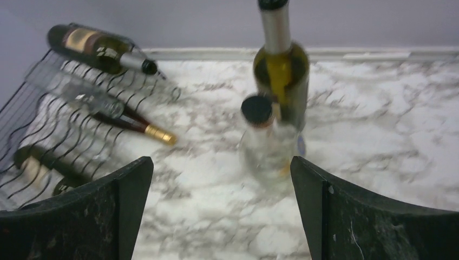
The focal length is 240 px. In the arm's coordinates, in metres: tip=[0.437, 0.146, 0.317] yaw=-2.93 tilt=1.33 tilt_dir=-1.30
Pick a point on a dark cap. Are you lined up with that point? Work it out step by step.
Dark cap: at (255, 106)
Where the gripper would land if lowered straight down: (271, 213)
Offset right in the image ≈ 0.018 m, after correcting for the viewing angle (in raw pixels, the point is left of the landing spot)
Offset up in the image ≈ 0.063 m
Image right, in the arm's axes = (cos(yaw), sin(yaw)) = (cos(-2.93), sin(-2.93)) = (-0.978, -0.210)
Image up, in the arm's axes = (-sin(yaw), cos(yaw)) = (0.210, -0.978)
Move = offset right × image right + offset up × image up = 0.018 × (-0.978, -0.210) + 0.063 × (0.210, -0.978) = (-0.004, -0.065) m
Goal = tip + move = (0.437, 0.146) + (-0.004, -0.065) = (0.433, 0.081) m
Length of the move = √((-0.004)² + (-0.065)²) = 0.065 m
Lined up (within 0.02 m)? 0.065 ≥ 0.02, so no
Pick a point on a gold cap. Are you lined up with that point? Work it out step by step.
Gold cap: at (153, 131)
Where the gripper would land if lowered straight down: (271, 213)
Offset right in the image ≈ -0.221 m
Offset up in the image ≈ 0.164 m
Image right, in the arm's axes = (cos(yaw), sin(yaw)) = (cos(-2.93), sin(-2.93)) = (-0.978, -0.210)
Image up, in the arm's axes = (-sin(yaw), cos(yaw)) = (0.210, -0.978)
Move = offset right × image right + offset up × image up = -0.221 × (-0.978, -0.210) + 0.164 × (0.210, -0.978) = (0.251, -0.114) m
Goal = tip + move = (0.437, 0.146) + (0.251, -0.114) = (0.688, 0.032) m
Length of the move = √(0.251² + (-0.114)²) = 0.276 m
Lined up (within 0.02 m)? 0.276 ≥ 0.02, so no
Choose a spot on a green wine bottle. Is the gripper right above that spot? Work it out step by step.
Green wine bottle: at (94, 48)
Where the gripper would land if lowered straight down: (271, 213)
Offset right in the image ≈ -0.282 m
Offset up in the image ≈ 0.279 m
Image right, in the arm's axes = (cos(yaw), sin(yaw)) = (cos(-2.93), sin(-2.93)) = (-0.978, -0.210)
Image up, in the arm's axes = (-sin(yaw), cos(yaw)) = (0.210, -0.978)
Move = offset right × image right + offset up × image up = -0.282 × (-0.978, -0.210) + 0.279 × (0.210, -0.978) = (0.334, -0.214) m
Goal = tip + move = (0.437, 0.146) + (0.334, -0.214) = (0.771, -0.068) m
Length of the move = √(0.334² + (-0.214)²) = 0.397 m
Lined up (within 0.02 m)? 0.397 ≥ 0.02, so no
